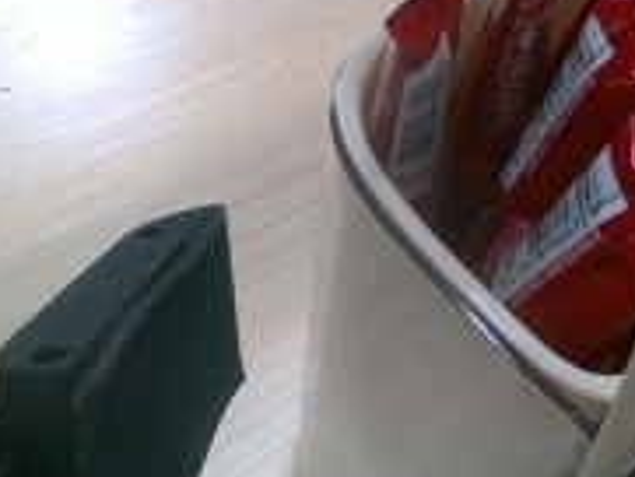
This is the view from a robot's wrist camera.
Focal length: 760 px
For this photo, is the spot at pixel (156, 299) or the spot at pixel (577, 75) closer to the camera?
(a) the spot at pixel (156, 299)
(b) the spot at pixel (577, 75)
(a) the spot at pixel (156, 299)
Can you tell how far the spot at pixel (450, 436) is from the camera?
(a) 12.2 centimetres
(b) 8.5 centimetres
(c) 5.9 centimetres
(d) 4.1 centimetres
(a) 12.2 centimetres
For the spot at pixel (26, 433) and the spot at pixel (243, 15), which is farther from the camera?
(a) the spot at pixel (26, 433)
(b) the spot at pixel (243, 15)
(b) the spot at pixel (243, 15)
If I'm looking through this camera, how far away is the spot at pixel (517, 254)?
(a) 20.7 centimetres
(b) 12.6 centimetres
(b) 12.6 centimetres
